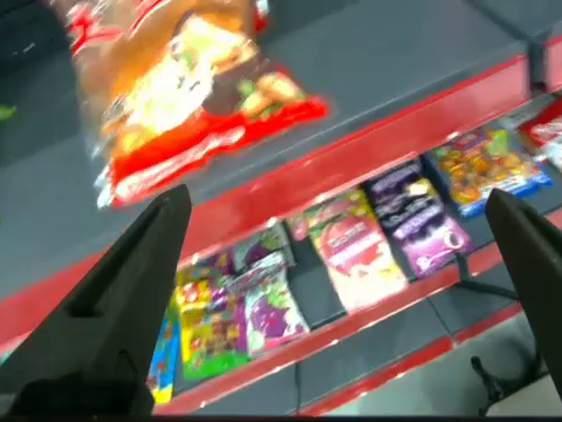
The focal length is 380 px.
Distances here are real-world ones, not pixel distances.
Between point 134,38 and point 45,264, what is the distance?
6.91 inches

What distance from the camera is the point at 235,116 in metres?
0.28

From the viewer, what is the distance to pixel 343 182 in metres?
0.29

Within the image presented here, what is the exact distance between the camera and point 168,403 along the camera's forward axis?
2.068 ft

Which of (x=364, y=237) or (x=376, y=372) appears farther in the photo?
(x=376, y=372)

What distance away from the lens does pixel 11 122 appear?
407 millimetres

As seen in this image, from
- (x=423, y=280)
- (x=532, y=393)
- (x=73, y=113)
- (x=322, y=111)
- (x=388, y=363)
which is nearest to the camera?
(x=322, y=111)

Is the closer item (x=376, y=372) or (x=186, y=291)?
(x=186, y=291)

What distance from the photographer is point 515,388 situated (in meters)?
0.88

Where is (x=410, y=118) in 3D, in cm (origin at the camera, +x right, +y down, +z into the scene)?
(9.6, -6.7, 27.7)

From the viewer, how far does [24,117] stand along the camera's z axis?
405 millimetres

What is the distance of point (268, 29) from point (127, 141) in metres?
0.18

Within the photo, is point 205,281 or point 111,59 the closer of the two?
point 111,59

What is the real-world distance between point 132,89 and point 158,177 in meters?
0.06

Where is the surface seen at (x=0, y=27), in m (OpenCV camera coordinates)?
(-0.286, -0.188, 0.420)

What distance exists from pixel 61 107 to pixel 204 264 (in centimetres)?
39.4

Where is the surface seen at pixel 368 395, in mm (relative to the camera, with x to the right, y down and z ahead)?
(227, 478, 966)

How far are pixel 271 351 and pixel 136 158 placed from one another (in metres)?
0.43

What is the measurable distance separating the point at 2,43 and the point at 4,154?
0.444 ft

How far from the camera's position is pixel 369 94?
288 millimetres

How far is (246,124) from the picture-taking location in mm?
287

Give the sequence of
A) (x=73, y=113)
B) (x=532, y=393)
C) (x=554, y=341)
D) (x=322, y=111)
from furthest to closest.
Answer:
1. (x=532, y=393)
2. (x=73, y=113)
3. (x=322, y=111)
4. (x=554, y=341)

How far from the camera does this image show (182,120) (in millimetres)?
278
